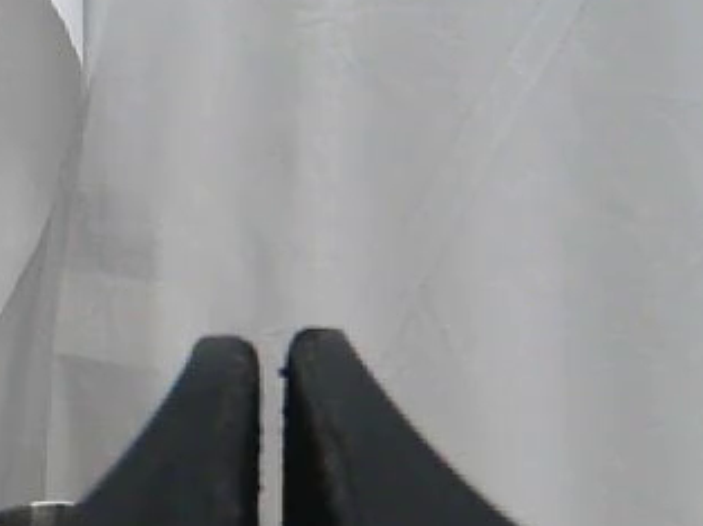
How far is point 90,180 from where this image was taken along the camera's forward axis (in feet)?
3.01

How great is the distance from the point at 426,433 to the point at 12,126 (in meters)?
0.44

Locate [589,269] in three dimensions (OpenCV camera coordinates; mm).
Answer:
(149, 3, 724)

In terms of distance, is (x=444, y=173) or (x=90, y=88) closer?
(x=444, y=173)

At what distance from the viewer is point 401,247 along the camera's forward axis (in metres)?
0.79

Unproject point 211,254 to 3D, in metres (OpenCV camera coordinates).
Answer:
(-0.110, -0.007, 0.864)

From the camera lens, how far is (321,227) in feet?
2.68

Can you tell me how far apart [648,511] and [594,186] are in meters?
0.20

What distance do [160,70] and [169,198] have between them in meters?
0.10

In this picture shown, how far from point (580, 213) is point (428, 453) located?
65.3cm

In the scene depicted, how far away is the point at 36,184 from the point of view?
927 millimetres

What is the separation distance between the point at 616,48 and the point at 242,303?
1.089 feet

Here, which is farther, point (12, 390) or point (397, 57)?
point (12, 390)

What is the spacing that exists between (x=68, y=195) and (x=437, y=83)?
1.165 feet

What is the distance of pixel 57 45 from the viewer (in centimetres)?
90.7

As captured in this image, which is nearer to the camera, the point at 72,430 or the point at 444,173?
the point at 444,173

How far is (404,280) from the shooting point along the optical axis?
787 millimetres

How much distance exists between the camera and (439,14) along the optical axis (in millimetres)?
770

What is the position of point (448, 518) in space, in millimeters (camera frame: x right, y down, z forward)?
(7, 18, 81)

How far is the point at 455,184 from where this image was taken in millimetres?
767

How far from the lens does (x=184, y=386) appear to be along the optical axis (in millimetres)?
102
